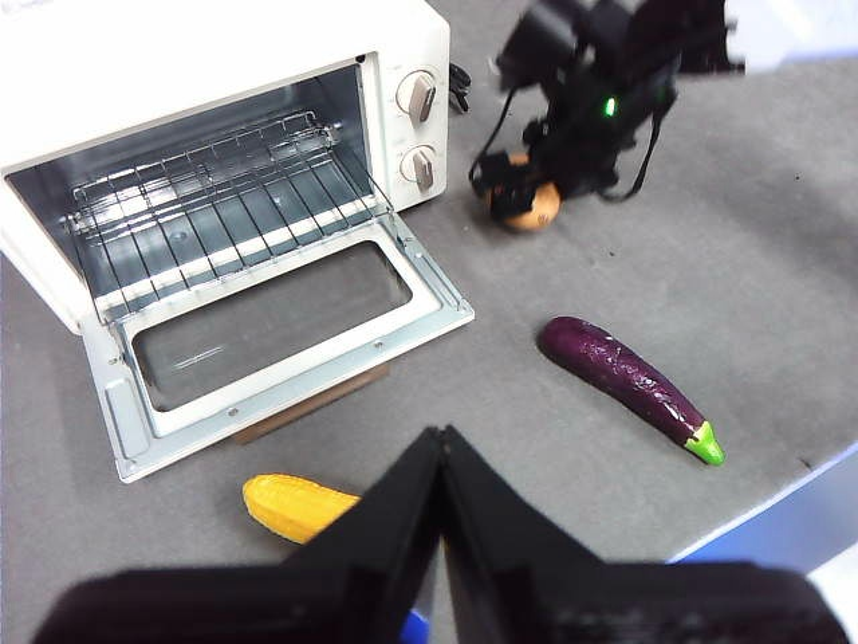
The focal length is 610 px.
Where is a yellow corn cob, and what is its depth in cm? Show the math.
Pixel: (295, 507)
Endpoints: (285, 538), (305, 479)
Apparent size = sqrt((305 - 285)^2 + (538 - 479)^2) = 62 px
True size ≈ 4.2 cm
Distance from the camera = focal length * true size / apparent size = 610 * 4.2 / 62 = 41.3 cm
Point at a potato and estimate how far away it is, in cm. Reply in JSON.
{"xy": [542, 209], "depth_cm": 57.0}
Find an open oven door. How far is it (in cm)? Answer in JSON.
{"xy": [267, 336], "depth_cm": 55.5}
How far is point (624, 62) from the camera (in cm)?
43.6
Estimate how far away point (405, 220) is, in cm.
63.1
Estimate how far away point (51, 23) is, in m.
0.45
